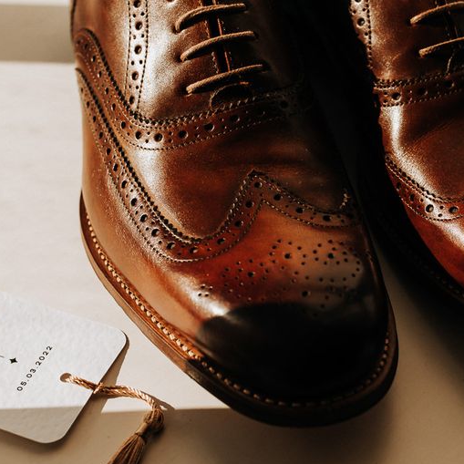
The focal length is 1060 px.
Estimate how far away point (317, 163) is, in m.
0.376
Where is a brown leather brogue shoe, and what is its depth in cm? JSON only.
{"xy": [229, 208], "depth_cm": 35.9}
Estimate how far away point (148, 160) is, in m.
0.373
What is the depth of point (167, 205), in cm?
36.4
